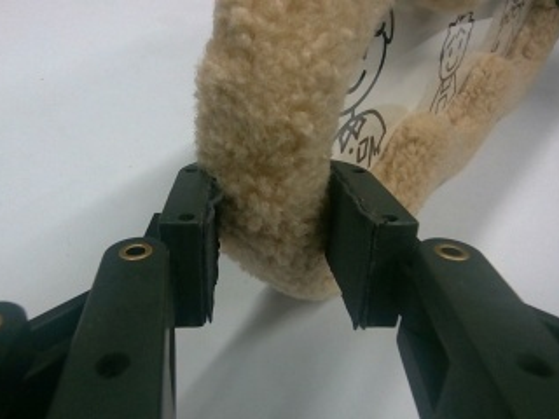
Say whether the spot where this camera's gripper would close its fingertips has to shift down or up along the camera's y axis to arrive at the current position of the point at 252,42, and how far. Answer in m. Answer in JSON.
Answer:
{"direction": "up", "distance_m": 0.031}

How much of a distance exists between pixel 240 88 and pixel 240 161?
0.017 meters

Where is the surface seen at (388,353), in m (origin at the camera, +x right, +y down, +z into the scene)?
(0.039, 0.052, 0.140)

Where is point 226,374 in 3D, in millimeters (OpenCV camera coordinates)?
(-18, 54, 124)

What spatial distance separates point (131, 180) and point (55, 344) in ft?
0.384

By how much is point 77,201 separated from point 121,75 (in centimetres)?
10.2

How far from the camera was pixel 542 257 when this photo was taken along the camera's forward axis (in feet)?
0.608

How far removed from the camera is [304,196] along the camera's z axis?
0.306ft

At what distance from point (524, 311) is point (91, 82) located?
229 mm

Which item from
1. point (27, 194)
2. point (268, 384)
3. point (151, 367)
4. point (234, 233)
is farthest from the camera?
point (27, 194)

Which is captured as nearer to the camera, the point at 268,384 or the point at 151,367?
the point at 151,367

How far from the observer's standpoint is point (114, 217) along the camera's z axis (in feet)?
0.507

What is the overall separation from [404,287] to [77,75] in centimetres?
21.9

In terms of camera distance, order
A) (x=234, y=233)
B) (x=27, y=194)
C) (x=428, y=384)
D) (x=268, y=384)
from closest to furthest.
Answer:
(x=428, y=384), (x=234, y=233), (x=268, y=384), (x=27, y=194)

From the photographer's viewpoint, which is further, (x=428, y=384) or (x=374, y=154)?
(x=374, y=154)

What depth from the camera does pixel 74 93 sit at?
203mm

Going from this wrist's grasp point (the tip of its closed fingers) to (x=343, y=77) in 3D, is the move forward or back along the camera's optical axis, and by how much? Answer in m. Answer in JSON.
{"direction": "back", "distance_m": 0.024}

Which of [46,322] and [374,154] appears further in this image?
[374,154]

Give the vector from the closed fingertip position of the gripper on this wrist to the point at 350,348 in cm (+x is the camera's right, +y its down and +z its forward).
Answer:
(3.0, 5.4, 3.1)

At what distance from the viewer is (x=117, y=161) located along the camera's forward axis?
0.576 feet

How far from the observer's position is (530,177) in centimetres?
22.5

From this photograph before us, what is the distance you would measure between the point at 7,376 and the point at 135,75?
0.684 feet

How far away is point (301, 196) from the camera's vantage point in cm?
9.3

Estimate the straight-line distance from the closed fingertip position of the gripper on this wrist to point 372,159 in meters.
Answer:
0.075

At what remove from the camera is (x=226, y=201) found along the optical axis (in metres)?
0.096

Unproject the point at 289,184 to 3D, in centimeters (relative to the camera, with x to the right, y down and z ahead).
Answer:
(0.2, -0.6, 9.0)

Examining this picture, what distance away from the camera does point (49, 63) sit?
0.217 m
